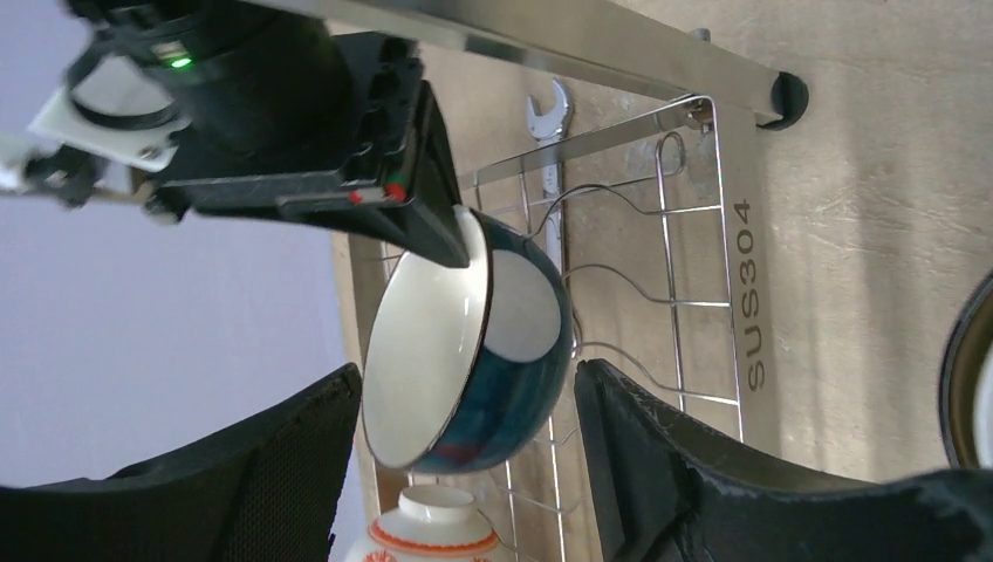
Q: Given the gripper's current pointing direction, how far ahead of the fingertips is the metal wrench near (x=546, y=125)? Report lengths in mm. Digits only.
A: 201
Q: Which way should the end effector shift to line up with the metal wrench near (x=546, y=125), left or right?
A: right
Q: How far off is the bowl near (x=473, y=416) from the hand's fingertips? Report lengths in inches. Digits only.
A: 1.3
